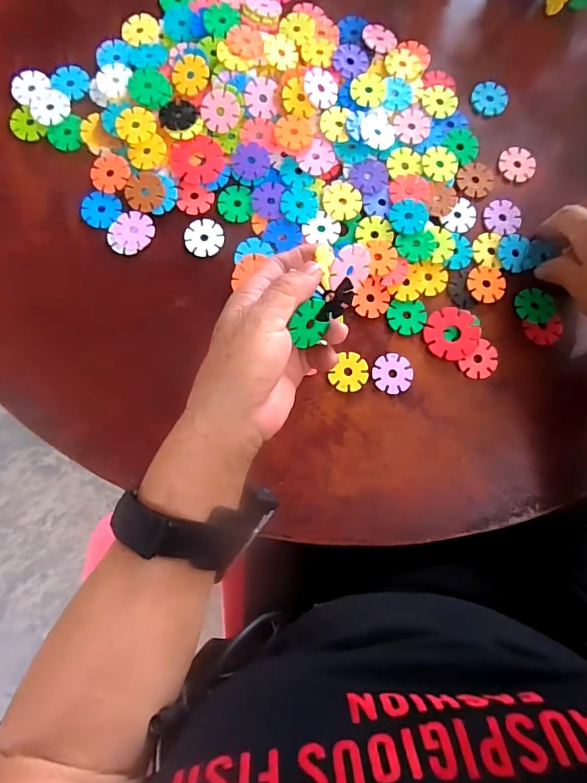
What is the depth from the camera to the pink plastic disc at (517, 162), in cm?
38.6
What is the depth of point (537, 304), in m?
0.362
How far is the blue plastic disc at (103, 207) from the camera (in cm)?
36.4
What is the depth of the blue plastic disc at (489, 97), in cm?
39.7
